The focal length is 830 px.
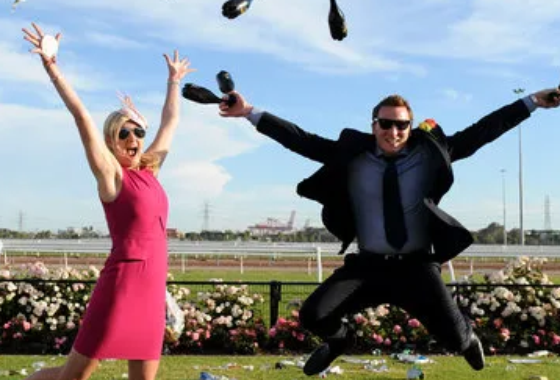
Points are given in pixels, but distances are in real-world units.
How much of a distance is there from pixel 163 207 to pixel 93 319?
71 centimetres

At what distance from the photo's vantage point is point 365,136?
5.01 meters

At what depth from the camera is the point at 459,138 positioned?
4968 millimetres

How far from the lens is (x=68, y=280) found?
11570 millimetres

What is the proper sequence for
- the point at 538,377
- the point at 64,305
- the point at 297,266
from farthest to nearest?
the point at 297,266 → the point at 64,305 → the point at 538,377

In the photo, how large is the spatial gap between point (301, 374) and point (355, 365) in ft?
3.21

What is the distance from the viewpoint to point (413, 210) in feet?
15.7

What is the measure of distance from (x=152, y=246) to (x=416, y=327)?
787 centimetres

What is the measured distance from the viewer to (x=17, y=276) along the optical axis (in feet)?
39.9

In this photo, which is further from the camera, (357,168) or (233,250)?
(233,250)

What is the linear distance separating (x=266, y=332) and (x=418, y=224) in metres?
6.72

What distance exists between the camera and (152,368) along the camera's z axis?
4388 mm

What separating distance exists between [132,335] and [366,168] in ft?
5.46

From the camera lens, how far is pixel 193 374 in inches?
361

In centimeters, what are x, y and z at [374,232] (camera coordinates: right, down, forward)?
(54, 24, 482)

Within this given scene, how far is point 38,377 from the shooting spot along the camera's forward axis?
4368 mm

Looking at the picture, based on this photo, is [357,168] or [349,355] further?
[349,355]

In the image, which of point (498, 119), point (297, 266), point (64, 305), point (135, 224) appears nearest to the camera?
point (135, 224)

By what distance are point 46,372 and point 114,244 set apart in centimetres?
78

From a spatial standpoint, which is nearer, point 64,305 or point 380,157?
point 380,157

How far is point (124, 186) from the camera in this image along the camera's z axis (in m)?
4.27

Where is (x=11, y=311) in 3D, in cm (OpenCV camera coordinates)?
(-361, 165, 1103)

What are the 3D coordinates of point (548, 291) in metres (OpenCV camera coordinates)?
(3.80, 1.44, 12.21)
